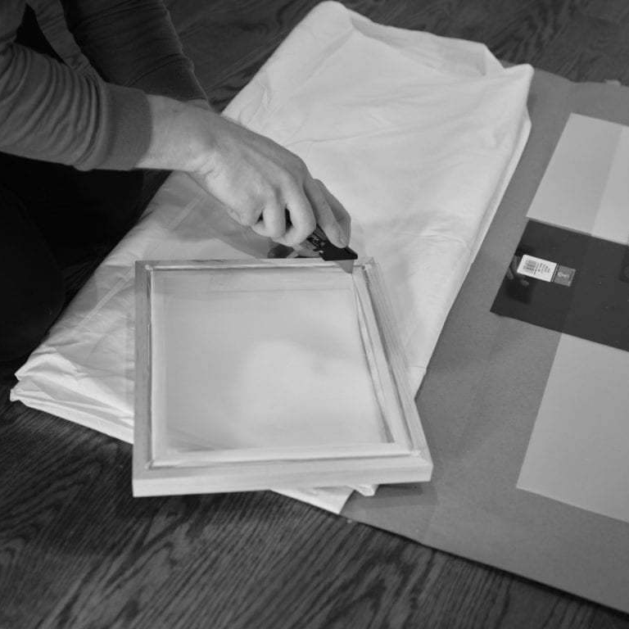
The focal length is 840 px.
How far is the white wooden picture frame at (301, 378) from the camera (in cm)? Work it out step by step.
Opposite edges: (132, 457), (432, 457)
Actual span ≈ 36.2 cm
Span in the image = 432 - 132 = 300 px
Distance = focal length × actual span / span in the image = 840 × 36.2 / 300 = 101.4 cm
